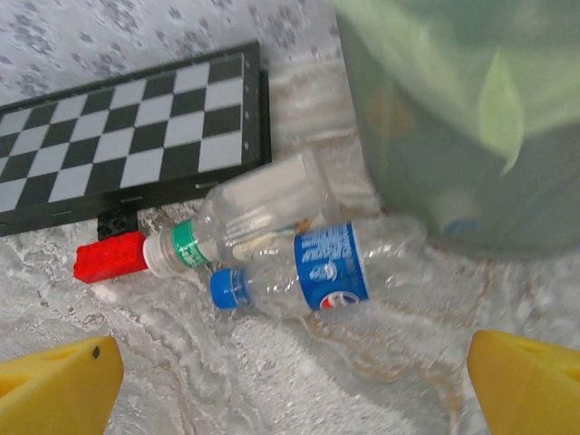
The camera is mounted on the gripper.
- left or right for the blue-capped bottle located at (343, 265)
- right
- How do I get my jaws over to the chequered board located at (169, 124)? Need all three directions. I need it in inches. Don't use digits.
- five inches to the left / zero inches up / twelve inches forward
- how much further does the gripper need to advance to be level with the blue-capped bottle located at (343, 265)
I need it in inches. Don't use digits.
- five inches
